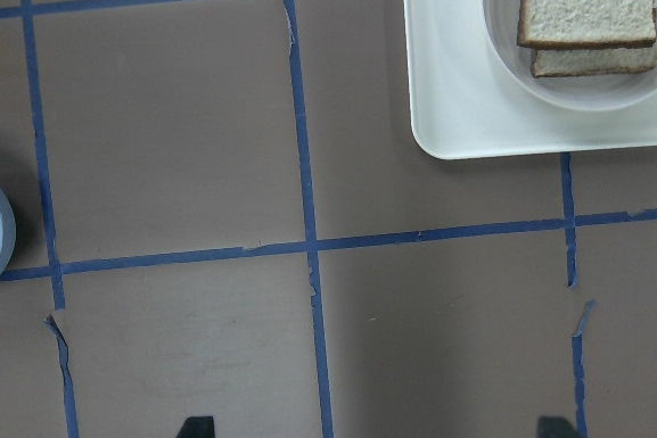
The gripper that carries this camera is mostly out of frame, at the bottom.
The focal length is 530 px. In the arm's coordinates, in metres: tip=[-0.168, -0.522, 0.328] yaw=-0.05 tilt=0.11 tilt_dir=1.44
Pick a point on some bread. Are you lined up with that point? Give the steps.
Bread: pixel (576, 6)
Going straight down, the gripper lands at: (344, 301)
Offset right in the picture ≈ 0.199 m
Offset up in the picture ≈ 0.250 m
Picture right, in the arm's axes = (cos(yaw), sin(yaw)) = (cos(-0.05), sin(-0.05)) = (0.999, -0.050)
Picture up, in the arm's axes = (-sin(yaw), cos(yaw)) = (0.050, 0.999)
Move = offset right × picture right + offset up × picture up = 0.199 × (0.999, -0.050) + 0.250 × (0.050, 0.999) = (0.211, 0.240) m
Target = tip + move = (-0.168, -0.522) + (0.211, 0.240) = (0.043, -0.282) m
Length of the move = √(0.211² + 0.240²) = 0.320 m
Lined up (within 0.02 m)? 0.320 ≥ 0.02, so no
